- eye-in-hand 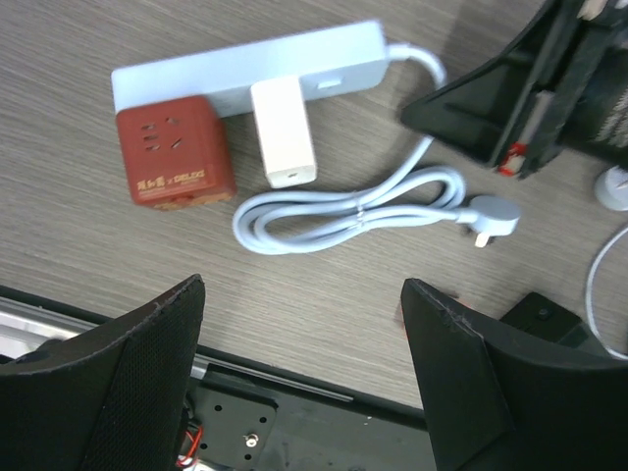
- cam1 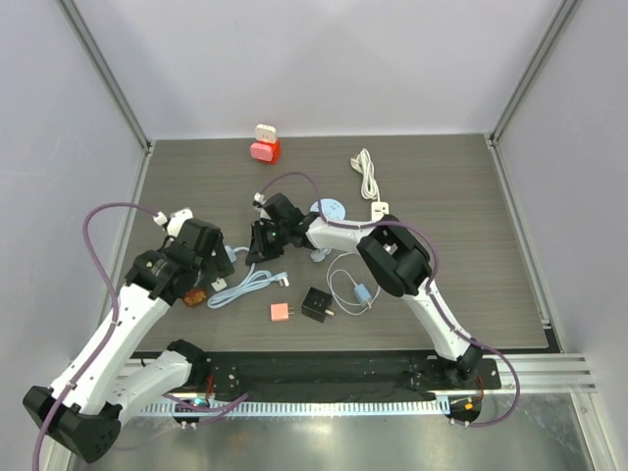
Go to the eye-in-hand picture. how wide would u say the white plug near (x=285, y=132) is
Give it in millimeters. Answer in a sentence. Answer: It's about 30 mm across.
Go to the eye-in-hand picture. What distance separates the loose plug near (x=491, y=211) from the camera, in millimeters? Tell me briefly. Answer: About 292 mm from the camera.
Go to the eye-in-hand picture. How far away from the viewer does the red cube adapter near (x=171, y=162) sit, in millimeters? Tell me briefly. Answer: About 222 mm from the camera.
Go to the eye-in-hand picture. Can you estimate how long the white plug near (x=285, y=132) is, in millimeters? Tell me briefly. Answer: Somewhere around 66 mm.
